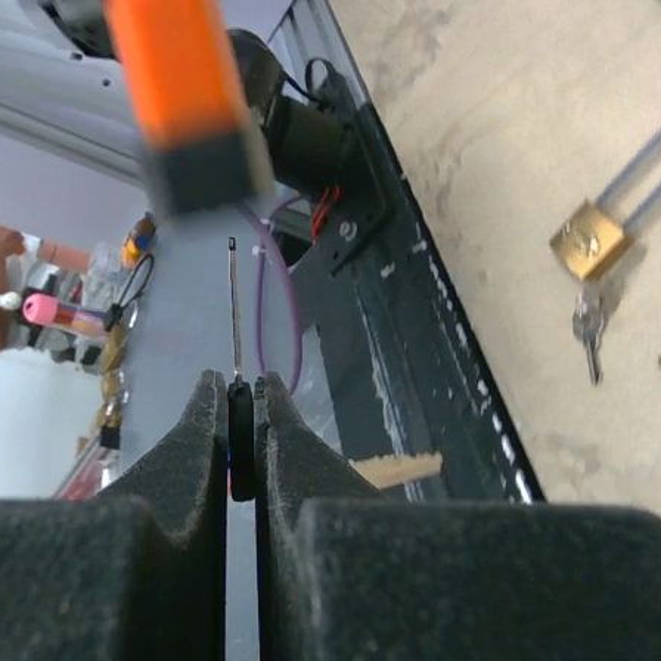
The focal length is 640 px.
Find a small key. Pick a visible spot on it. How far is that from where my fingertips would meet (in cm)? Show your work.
Where the fingertips would meet: at (243, 382), depth ≈ 15.0 cm
Small key: at (589, 310), depth ≈ 28.1 cm
Ahead = object depth − fingertip depth = 28.1 − 15.0 = 13.1 cm
Right of the fingertips ≈ 15.1 cm
Down from the fingertips ≈ -1.8 cm
Distance = √(ahead² + right² + down²) = √(13.1² + 15.1² + (-1.8)²) = 20.1 cm
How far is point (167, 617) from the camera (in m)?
0.049
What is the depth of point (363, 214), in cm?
45.4
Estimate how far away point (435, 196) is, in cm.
40.6
